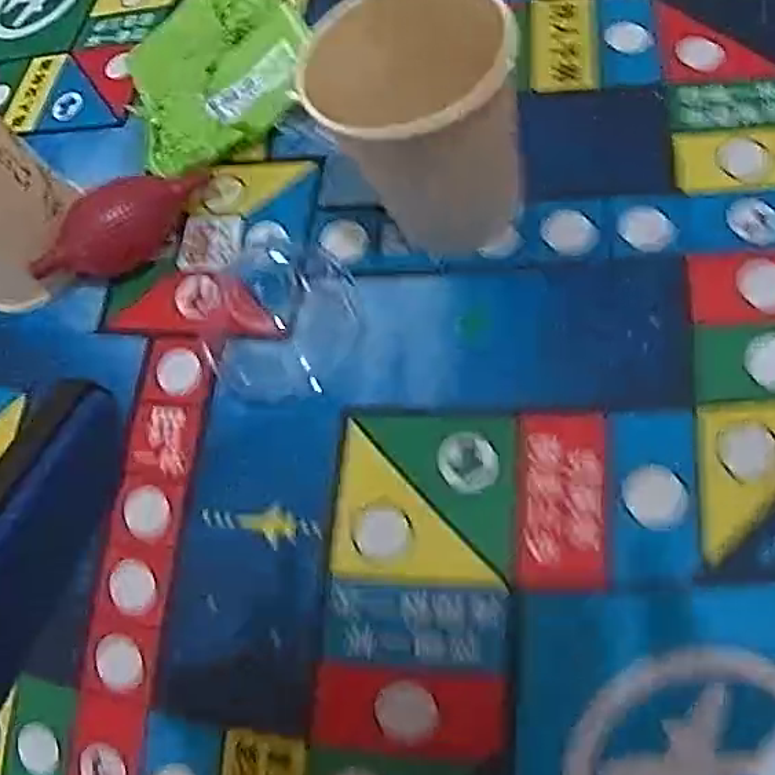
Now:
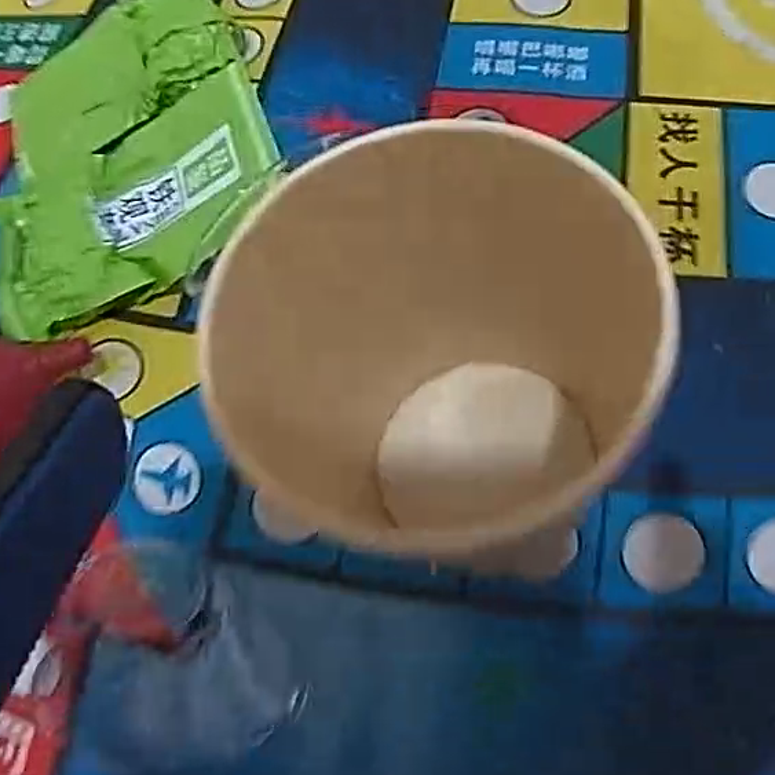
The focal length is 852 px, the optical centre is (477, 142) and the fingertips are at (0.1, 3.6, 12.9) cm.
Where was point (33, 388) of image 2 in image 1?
[175, 203]
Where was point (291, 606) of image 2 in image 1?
[346, 293]
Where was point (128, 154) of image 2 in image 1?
[222, 69]
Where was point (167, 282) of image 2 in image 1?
[255, 136]
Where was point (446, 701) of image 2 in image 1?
[444, 333]
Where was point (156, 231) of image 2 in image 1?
[245, 108]
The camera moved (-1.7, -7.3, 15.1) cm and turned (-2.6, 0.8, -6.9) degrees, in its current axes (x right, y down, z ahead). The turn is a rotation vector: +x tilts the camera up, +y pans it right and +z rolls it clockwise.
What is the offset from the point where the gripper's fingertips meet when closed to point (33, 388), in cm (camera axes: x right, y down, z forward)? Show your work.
In image 1: (175, 203)
Lens distortion: too large to triangulate
Estimated depth: about 19.6 cm
Right of the camera: about -11.7 cm
Down from the camera: about 6.5 cm
Offset = (right, down, depth) - fingertips = (-11.7, 6.5, 19.6) - (0.1, 3.6, 12.9) = (-11.8, 2.9, 6.7) cm
Between the fingers? no
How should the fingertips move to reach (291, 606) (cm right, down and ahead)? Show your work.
In image 1: (346, 293)
Lens distortion: too large to triangulate
Estimated depth: about 17.7 cm
Right of the camera: about -4.4 cm
Down from the camera: about 11.0 cm
Offset = (right, down, depth) - fingertips = (-4.4, 11.0, 17.7) - (0.1, 3.6, 12.9) = (-4.5, 7.4, 4.8) cm
Between the fingers? no
